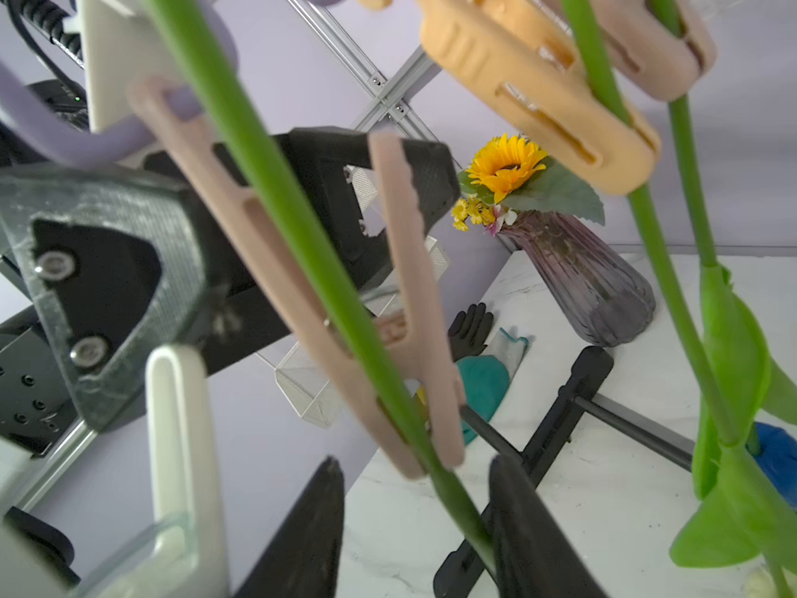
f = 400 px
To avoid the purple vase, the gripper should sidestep left.
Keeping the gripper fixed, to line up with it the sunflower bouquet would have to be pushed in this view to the left.
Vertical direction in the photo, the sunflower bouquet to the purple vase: down.
